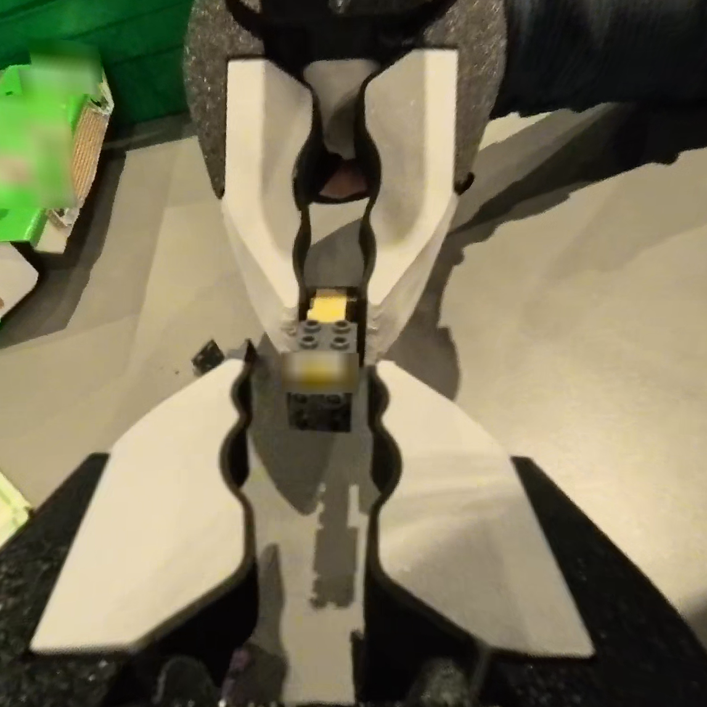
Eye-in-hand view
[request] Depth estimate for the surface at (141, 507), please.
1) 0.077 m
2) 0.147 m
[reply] 1
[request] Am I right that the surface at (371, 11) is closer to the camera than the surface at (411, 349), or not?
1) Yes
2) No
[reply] 1
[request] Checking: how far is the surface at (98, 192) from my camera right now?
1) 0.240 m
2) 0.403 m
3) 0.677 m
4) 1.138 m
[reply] 2
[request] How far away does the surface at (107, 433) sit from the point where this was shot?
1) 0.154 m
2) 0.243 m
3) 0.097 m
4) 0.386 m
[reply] 2
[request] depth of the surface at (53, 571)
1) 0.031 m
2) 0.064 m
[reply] 2
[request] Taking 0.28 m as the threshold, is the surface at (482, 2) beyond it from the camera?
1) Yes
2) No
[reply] 2
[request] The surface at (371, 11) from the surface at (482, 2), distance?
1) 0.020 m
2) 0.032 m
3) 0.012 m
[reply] 2
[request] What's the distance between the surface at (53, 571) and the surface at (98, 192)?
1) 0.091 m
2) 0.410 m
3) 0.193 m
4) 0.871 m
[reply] 2
